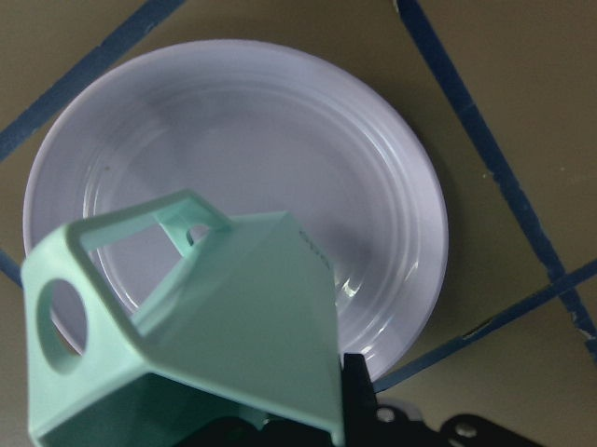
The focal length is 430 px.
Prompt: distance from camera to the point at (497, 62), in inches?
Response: 7.9 in

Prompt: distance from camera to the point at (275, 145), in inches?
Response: 8.2 in

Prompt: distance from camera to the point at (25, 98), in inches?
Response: 7.9 in

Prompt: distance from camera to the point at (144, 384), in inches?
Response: 5.7 in

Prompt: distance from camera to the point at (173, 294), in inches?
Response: 5.2 in

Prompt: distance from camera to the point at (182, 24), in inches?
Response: 7.5 in

